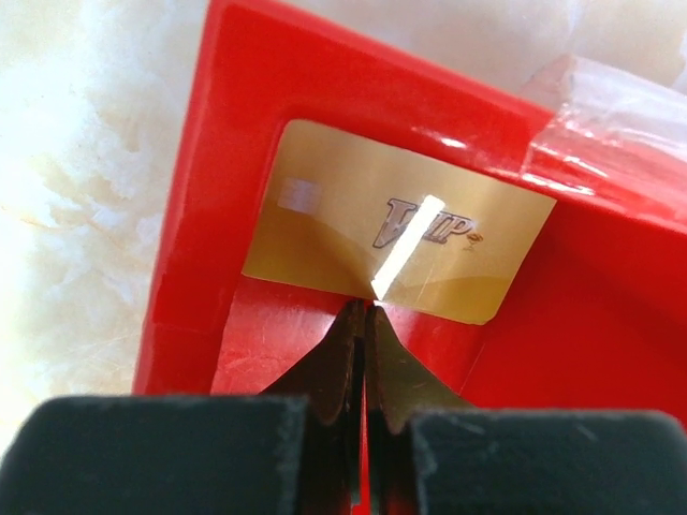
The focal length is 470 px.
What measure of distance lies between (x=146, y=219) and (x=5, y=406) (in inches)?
3.19

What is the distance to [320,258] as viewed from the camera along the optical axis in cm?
13.9

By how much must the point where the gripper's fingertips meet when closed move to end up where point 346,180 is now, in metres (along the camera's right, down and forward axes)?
(-0.006, -0.040, -0.021)

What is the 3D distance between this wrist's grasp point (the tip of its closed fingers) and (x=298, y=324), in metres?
0.021

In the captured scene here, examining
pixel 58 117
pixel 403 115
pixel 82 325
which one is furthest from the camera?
pixel 82 325

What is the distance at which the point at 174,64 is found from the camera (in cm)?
11.7

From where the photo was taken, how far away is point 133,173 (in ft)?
0.416

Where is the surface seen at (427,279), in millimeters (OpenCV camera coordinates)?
(27, 7, 148)

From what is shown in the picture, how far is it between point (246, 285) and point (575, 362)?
99 millimetres

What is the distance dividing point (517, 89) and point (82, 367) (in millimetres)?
159

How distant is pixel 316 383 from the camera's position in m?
0.084

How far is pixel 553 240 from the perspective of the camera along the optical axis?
0.477 ft

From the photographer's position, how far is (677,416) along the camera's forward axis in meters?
0.100

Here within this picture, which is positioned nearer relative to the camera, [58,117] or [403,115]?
[403,115]

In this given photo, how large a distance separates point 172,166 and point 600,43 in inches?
4.99

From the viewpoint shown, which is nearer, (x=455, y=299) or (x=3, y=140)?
(x=3, y=140)

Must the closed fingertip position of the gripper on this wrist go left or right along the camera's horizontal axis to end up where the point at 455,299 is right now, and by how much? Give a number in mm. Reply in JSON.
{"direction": "right", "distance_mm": 31}

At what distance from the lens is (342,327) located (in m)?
0.119

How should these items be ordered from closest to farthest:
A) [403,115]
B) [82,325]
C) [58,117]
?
1. [403,115]
2. [58,117]
3. [82,325]

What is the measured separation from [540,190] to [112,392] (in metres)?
0.150

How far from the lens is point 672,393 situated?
0.101 meters

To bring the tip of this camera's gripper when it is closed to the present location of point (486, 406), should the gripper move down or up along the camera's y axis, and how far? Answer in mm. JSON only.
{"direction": "down", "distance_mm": 33}

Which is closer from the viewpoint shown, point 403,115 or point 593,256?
point 403,115

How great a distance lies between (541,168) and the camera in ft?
0.187

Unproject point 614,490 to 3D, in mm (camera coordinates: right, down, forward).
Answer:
(17, 15, 29)

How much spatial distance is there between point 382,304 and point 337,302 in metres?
0.015

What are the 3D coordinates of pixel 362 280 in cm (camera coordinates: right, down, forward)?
(0.6, 0.7, 14.5)
